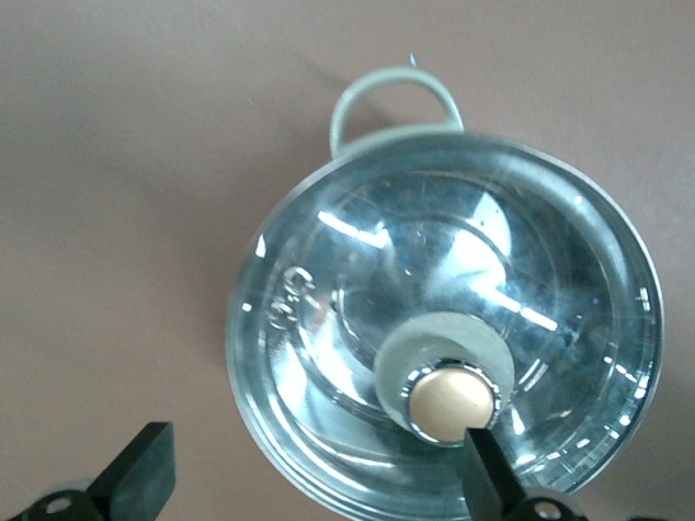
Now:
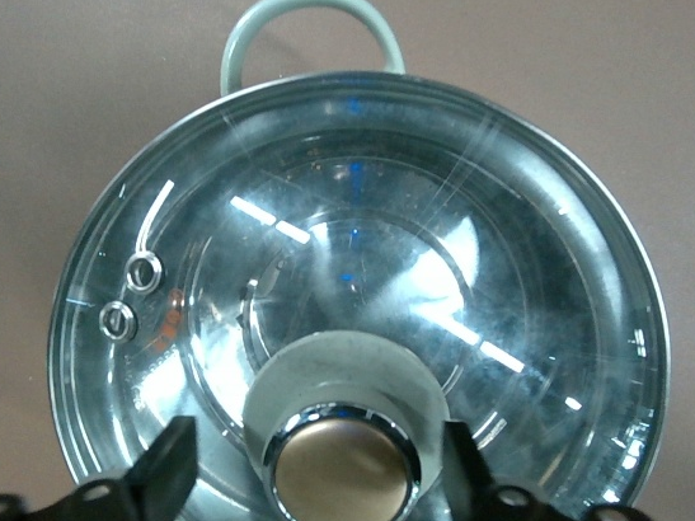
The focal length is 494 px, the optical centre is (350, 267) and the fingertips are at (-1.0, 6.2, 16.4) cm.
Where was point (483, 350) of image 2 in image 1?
[523, 314]
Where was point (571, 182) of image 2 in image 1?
[583, 196]
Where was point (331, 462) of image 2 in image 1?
[444, 396]
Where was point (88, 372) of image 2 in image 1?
[247, 355]
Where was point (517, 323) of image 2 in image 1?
[551, 294]
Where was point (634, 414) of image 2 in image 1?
[641, 356]
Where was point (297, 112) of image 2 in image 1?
[385, 162]
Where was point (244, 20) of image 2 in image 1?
[346, 99]
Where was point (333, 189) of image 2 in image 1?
[400, 202]
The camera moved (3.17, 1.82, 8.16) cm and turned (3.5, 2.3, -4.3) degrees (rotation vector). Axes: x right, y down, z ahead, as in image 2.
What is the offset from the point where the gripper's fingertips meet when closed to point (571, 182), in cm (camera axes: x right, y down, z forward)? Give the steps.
In image 1: (583, 196)
Lens distortion: small
With the camera's turn undone = (583, 196) rotated by (-3.5, -2.3, 4.3) degrees = (561, 244)
Parallax in y = 244 - 182 = 62 px
Pixels from centre = 244 - 267 = -23 px
Depth = (focal length × move down - pixels from centre × move ahead) / parallax = (494 × 1.82 - (-23) × 8.16) / 62 = (899.08 - (-187.68)) / 62 = 1086.76 / 62 = 17.5 cm
Right of the camera = (x - centre x) × depth / focal length = (571 - 350) × 17.5 / 494 = 7.8 cm
Down from the camera = (y - centre y) × depth / focal length = (182 - 267) × 17.5 / 494 = -3.0 cm
From the fingertips = (right, down, depth) - fingertips = (7.8, -3.0, 17.5) - (-1.0, 6.2, 16.4) = (8.8, -9.2, 1.1) cm
Is that point where the fingertips would close? no
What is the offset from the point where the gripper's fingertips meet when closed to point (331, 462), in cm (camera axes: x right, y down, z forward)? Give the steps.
In image 1: (444, 396)
Lens distortion: small
With the camera's turn undone = (444, 396) rotated by (-3.5, -2.3, 4.3) degrees = (414, 434)
Parallax in x = 414 - 331 = 83 px
Pixels from centre = 414 - 350 = 64 px
Depth = (focal length × move right - pixels from centre × move ahead) / parallax = (494 × 3.17 - 64 × 8.16) / 83 = (1565.98 - 522.24) / 83 = 1043.74 / 83 = 12.6 cm
Right of the camera = (x - centre x) × depth / focal length = (331 - 350) × 12.6 / 494 = -0.5 cm
Down from the camera = (y - centre y) × depth / focal length = (462 - 267) × 12.6 / 494 = 5.0 cm
From the fingertips = (right, down, depth) - fingertips = (-0.5, 5.0, 12.6) - (-1.0, 6.2, 16.4) = (0.5, -1.2, -3.8) cm
Is that point where the fingertips would close? maybe
